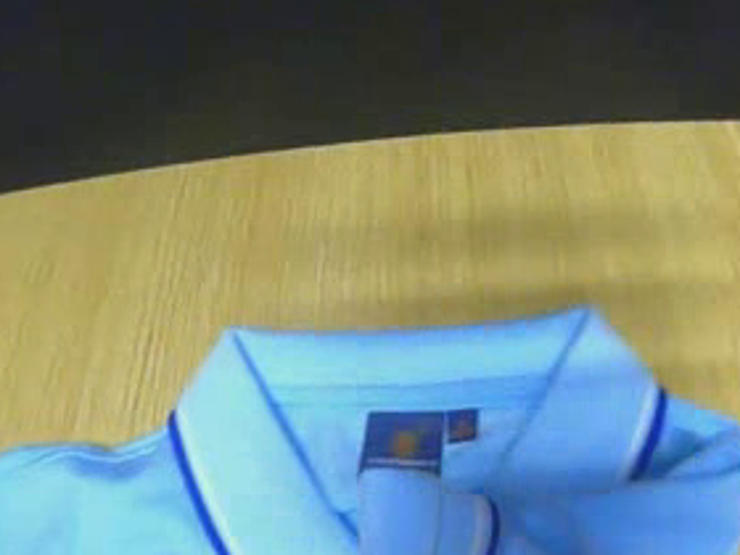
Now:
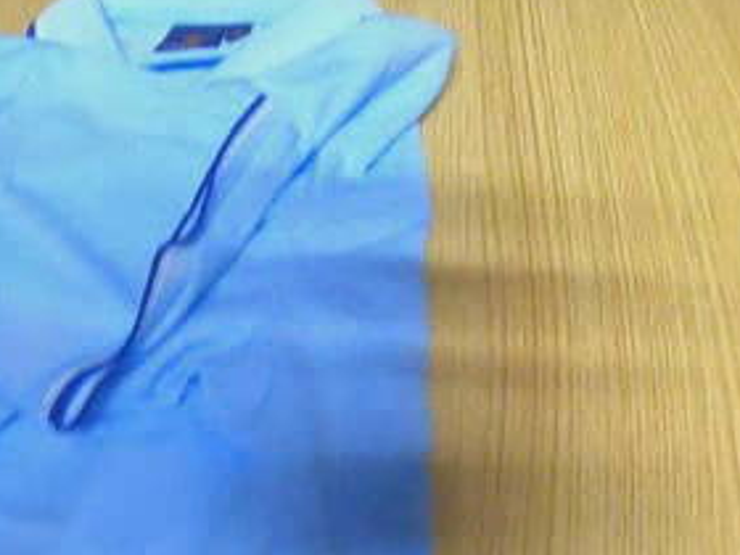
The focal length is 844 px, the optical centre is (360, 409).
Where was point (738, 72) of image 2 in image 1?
out of view
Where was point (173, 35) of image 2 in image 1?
[373, 436]
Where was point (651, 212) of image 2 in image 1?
out of view
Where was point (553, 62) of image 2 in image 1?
out of view
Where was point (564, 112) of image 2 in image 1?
out of view
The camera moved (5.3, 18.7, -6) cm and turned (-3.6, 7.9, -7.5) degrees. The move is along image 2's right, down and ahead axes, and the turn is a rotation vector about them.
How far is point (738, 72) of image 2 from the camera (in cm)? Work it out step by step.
In image 1: out of view, so can't triangulate
Depth by eye ≈ 34.2 cm
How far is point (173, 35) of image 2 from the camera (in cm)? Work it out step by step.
In image 1: (373, 436)
Lens distortion: too large to triangulate
Depth by eye ≈ 34.9 cm
